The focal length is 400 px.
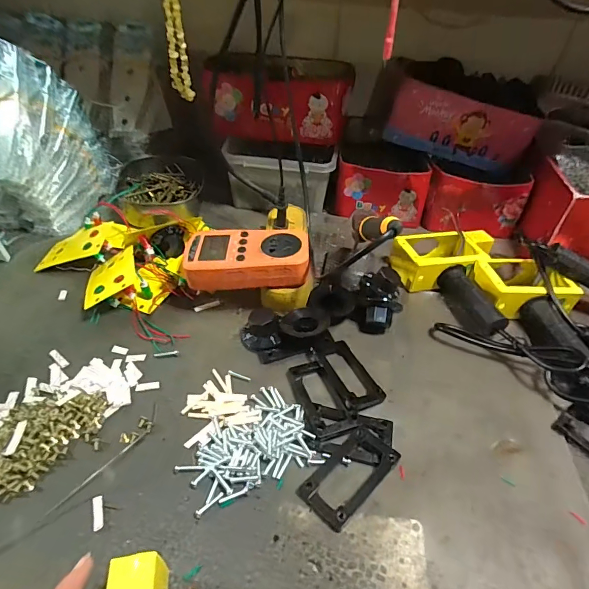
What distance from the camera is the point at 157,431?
0.333 m

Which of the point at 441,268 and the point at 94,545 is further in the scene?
the point at 441,268

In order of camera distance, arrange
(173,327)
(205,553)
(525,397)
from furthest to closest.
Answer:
1. (173,327)
2. (525,397)
3. (205,553)

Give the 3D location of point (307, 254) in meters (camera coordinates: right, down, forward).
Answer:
(0.013, -0.041, 0.410)

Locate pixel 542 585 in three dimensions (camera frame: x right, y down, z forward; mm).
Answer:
(164, 192, 264)

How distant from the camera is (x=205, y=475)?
30.4cm

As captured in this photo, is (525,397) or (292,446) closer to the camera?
(292,446)

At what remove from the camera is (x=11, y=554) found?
0.263m

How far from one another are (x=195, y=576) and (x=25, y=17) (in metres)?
0.792

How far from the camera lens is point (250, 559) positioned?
0.267 metres

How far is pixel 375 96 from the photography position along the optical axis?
684mm

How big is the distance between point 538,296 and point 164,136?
1.851ft

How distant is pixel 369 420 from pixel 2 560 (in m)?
0.276

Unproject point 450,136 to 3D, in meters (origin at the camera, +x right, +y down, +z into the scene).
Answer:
(0.224, -0.227, 0.574)

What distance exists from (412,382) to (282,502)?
0.167 m

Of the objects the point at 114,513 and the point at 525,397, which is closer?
the point at 114,513

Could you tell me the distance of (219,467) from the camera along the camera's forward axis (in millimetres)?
308

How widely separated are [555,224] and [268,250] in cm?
35.1

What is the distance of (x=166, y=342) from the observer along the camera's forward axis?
1.335 ft

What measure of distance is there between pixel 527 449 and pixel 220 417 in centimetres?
26.0

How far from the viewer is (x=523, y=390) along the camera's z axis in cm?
38.0

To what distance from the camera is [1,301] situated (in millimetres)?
426

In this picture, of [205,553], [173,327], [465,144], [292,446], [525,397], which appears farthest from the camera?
[465,144]
